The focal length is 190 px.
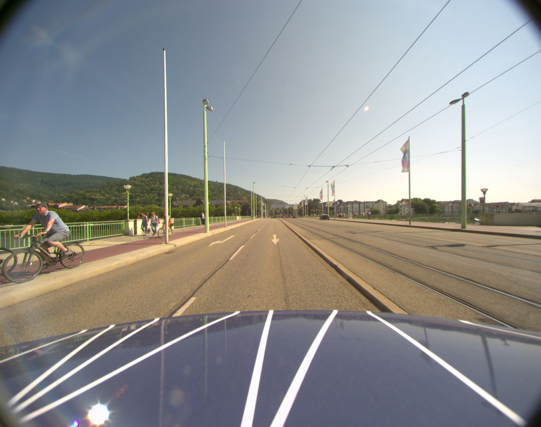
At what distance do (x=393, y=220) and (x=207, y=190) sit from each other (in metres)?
28.4

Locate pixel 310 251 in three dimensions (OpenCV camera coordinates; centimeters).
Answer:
(163, 154, 801)

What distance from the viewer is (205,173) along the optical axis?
1551 cm

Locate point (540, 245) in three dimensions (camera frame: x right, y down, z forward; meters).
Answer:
(12.58, 1.40, 8.88)

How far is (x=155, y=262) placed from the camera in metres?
7.20

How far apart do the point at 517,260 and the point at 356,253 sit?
4.47 metres

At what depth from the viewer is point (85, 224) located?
1016cm

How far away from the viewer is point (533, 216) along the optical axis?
15.6 meters

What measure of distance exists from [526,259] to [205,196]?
16.6 m

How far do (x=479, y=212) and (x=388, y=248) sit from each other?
18445mm

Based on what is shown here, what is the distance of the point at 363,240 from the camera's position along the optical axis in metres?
10.5

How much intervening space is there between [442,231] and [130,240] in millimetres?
23545

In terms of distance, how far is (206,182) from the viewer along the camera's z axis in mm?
15515

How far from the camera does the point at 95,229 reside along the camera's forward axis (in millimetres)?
10775

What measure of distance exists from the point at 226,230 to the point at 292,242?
408 inches

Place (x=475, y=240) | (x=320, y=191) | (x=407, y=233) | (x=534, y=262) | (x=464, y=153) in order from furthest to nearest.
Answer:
(x=320, y=191) → (x=464, y=153) → (x=407, y=233) → (x=475, y=240) → (x=534, y=262)

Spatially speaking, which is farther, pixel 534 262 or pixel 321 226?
pixel 321 226

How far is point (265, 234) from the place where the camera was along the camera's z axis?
15496 mm

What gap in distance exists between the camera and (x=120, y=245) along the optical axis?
387 inches

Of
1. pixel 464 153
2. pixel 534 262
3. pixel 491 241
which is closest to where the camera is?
pixel 534 262

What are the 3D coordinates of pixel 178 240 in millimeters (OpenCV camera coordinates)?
(-5608, 1531, 11473)

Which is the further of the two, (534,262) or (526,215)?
(526,215)
